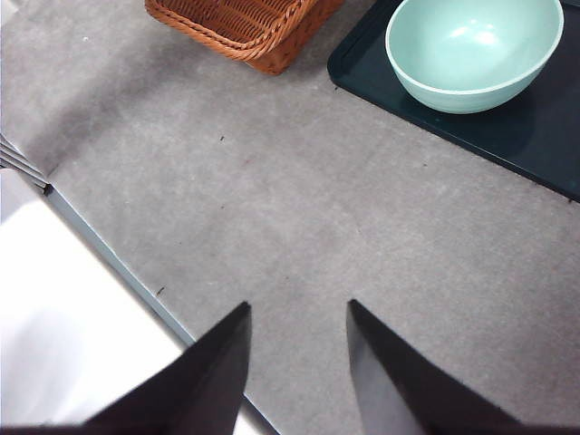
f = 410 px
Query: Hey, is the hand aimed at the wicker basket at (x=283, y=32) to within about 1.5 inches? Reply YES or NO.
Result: NO
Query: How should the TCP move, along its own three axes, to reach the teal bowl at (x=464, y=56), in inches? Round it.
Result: 6 inches right, 3 inches up and 11 inches forward
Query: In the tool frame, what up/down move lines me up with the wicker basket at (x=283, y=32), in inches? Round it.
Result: 4 inches up
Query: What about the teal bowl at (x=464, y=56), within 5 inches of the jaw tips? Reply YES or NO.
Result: NO
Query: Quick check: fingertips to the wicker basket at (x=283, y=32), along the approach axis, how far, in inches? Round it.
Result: 11 inches
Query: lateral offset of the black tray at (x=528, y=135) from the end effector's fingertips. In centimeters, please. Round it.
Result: 18 centimeters right
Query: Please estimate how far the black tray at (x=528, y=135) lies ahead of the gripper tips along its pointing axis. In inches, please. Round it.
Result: 8 inches
